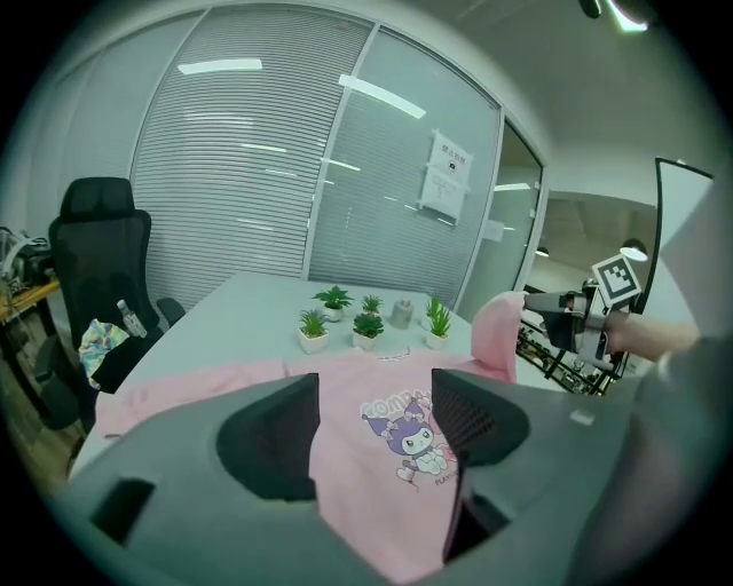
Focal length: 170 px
| camera depth of the surface at (x=339, y=165) | 70.7 cm. |
| camera depth of the surface at (x=318, y=137) | 62.3 cm. |
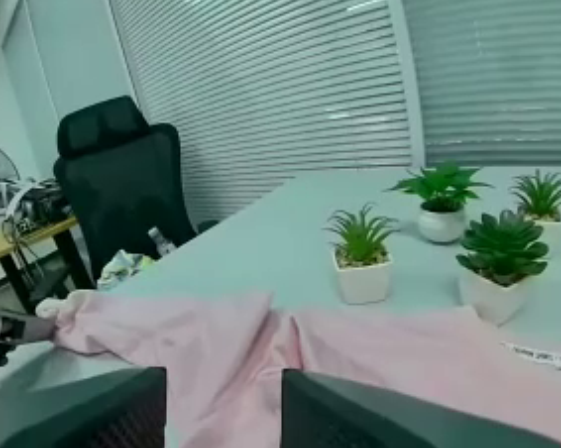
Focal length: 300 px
| camera depth of the surface at (x=294, y=135) | 89.9 cm. |
| camera depth of the surface at (x=88, y=349) | 27.4 cm. |
